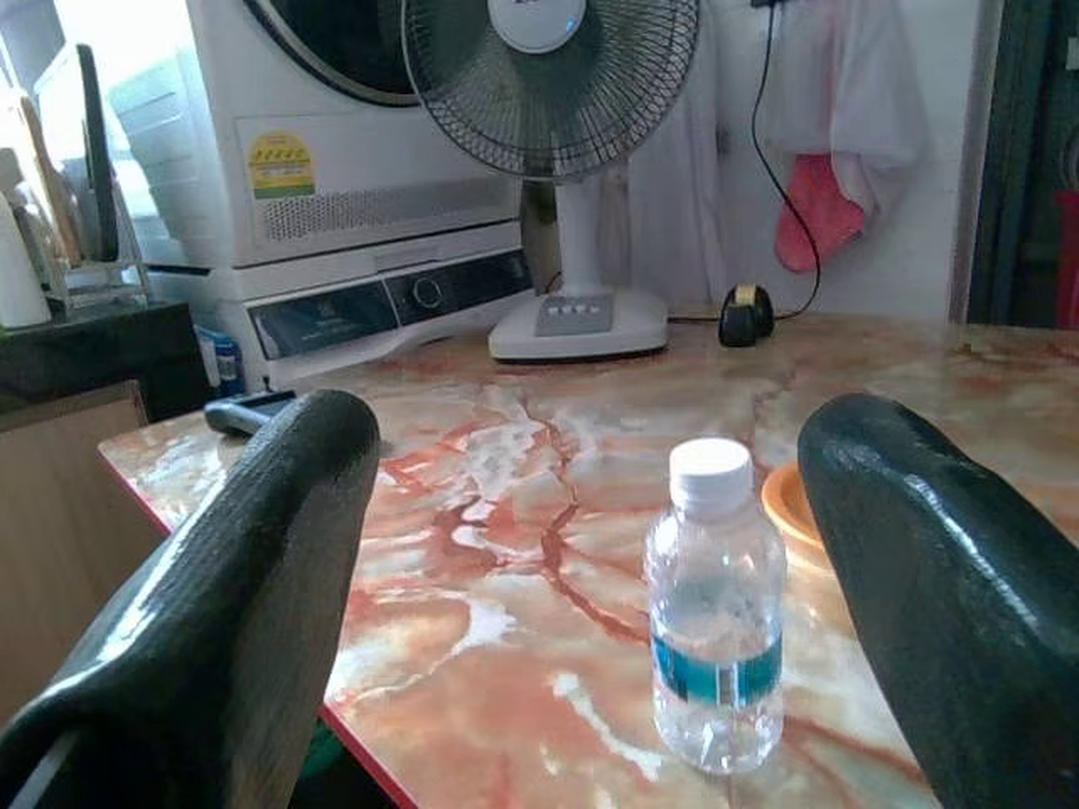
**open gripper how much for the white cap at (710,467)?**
2.9 cm

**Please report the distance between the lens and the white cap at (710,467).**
23.7 cm

